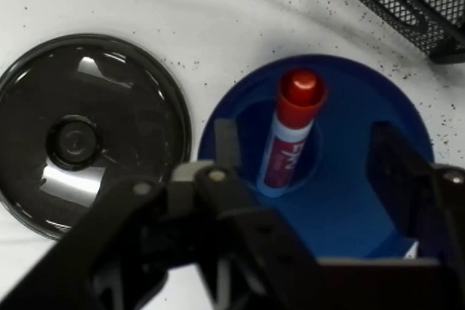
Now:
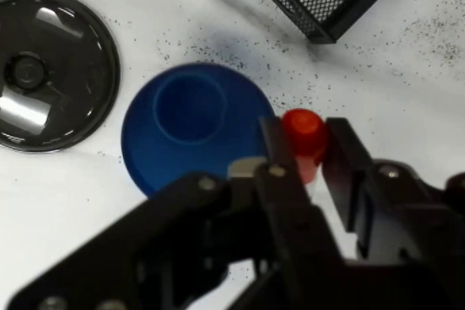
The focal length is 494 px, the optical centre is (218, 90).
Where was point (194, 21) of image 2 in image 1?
[280, 51]
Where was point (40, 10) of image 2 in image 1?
[83, 60]
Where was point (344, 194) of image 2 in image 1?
on the gripper
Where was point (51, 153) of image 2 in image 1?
hidden
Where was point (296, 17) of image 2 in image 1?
[415, 30]
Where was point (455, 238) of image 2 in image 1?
on the gripper
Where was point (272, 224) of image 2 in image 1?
on the gripper
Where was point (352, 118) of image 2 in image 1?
out of view
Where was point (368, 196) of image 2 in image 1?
on the gripper
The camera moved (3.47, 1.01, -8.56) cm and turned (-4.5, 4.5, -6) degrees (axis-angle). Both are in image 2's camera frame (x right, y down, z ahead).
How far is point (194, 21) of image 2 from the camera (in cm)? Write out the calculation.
In image 1: (280, 51)
Lens distortion: small
With the camera's turn undone = (280, 51) rotated by (4.5, -4.5, 6) degrees = (247, 17)
Disparity in x = 247 − 194 = 53 px
Pixels from centre = 247 − 218 = 29 px
Depth = (focal length × move right − pixels from centre × move ahead) / disparity = (494 × 3.47 − 29 × (-8.56)) / 53 = (1714.18 − (-248.24)) / 53 = 1962.42 / 53 = 37.0 cm
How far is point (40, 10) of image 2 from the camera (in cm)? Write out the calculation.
In image 1: (83, 60)
Lens distortion: small
With the camera's turn undone = (83, 60) rotated by (4.5, -4.5, 6) degrees = (45, 3)
Disparity in y = 3 − 10 = -7 px, too small to triangulate
Depth ≈ 35.9 cm
